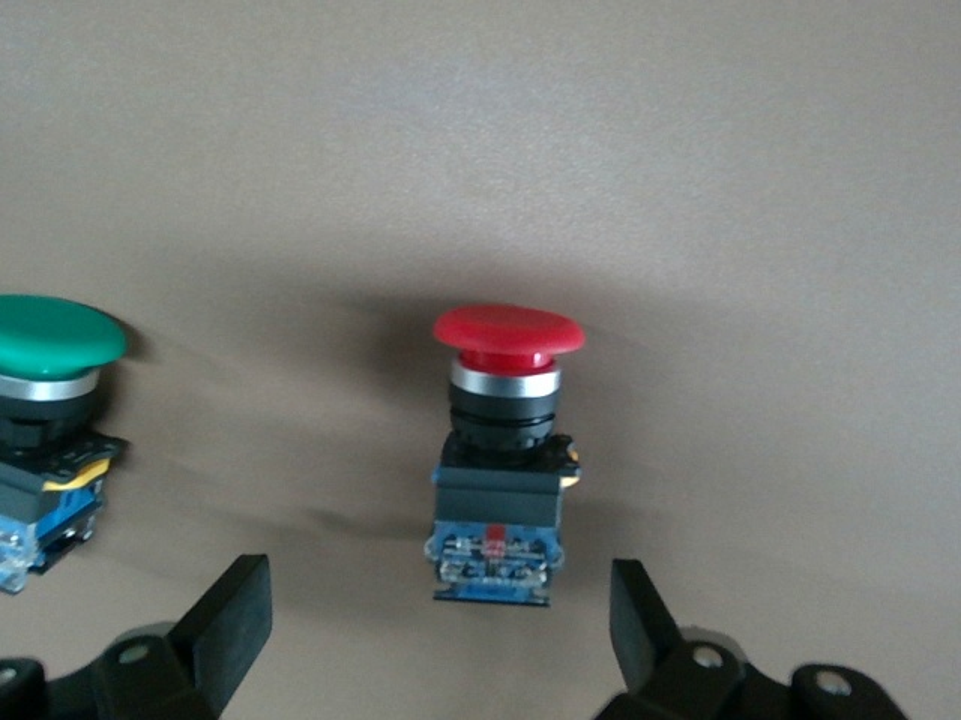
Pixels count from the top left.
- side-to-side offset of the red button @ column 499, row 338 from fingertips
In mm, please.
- 14 mm to the right.
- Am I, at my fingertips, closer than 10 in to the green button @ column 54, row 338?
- Yes.
